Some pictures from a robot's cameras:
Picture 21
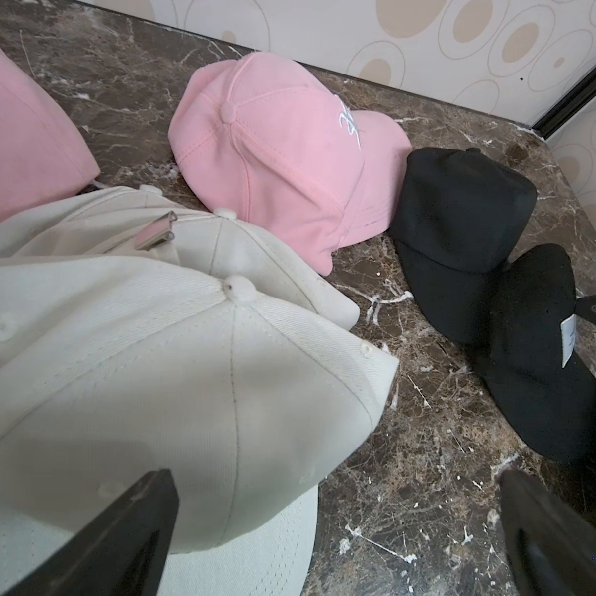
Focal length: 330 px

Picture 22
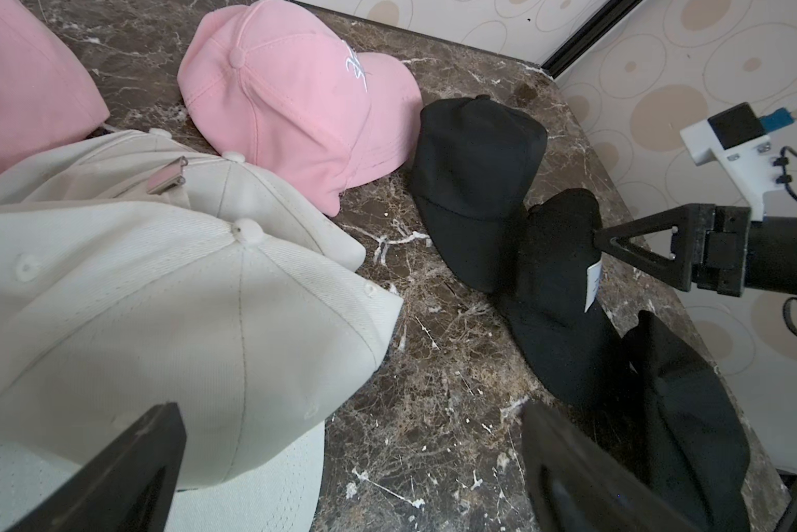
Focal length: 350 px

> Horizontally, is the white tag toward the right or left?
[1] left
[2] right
2
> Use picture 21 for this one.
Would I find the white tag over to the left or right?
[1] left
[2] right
2
